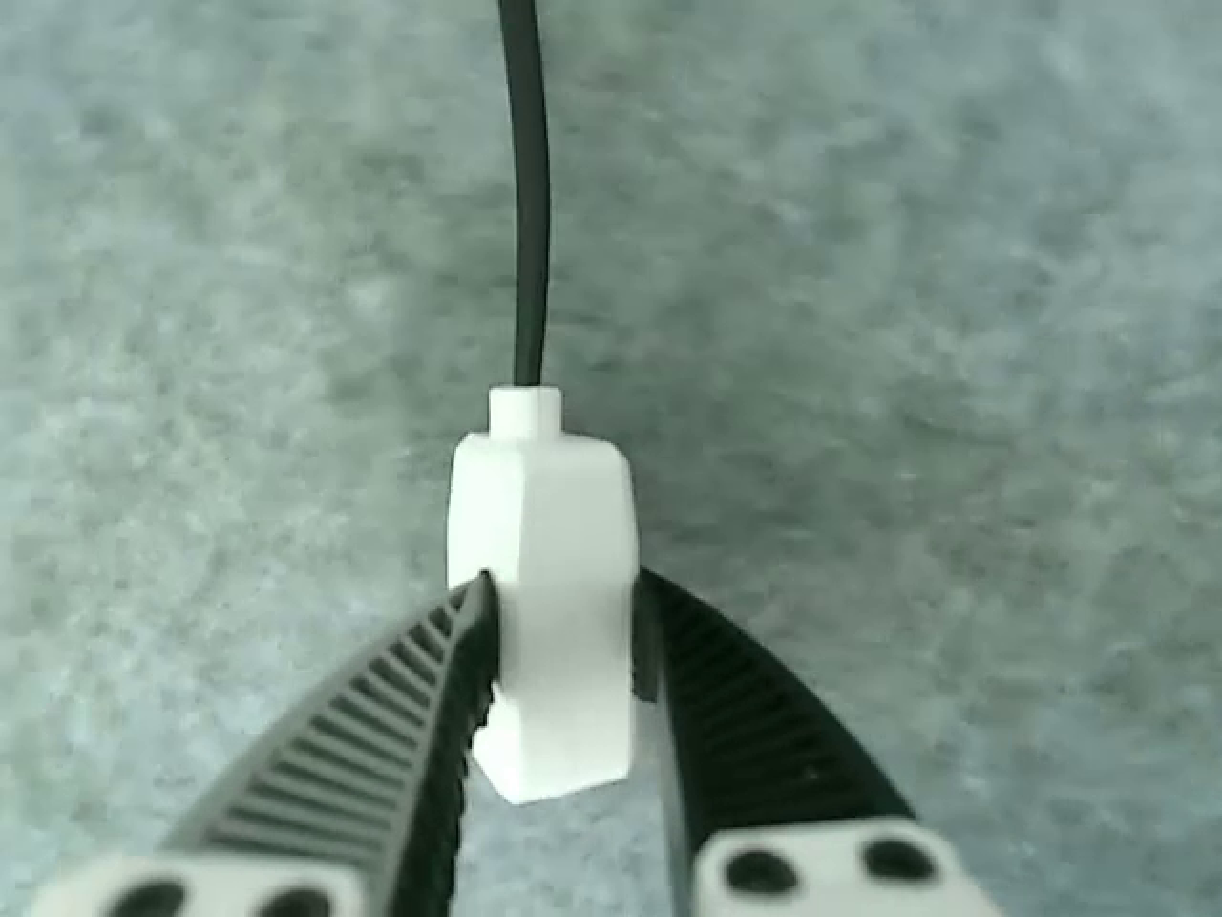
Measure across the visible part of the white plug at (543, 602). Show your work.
Real span ~ 5.7 cm
Edges: (543, 386), (543, 797)
Span in the image = 797 - 386 = 411 px
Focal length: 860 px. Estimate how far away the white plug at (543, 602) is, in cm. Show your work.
Distance = focal length * real span / span in the image = 860 * 5.7 / 411 = 11.9 cm
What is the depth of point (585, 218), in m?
0.132
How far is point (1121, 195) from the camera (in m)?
0.122
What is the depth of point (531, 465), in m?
0.117
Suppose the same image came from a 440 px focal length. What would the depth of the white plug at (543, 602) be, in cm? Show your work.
Distance = focal length * real span / span in the image = 440 * 5.7 / 411 = 6.1 cm
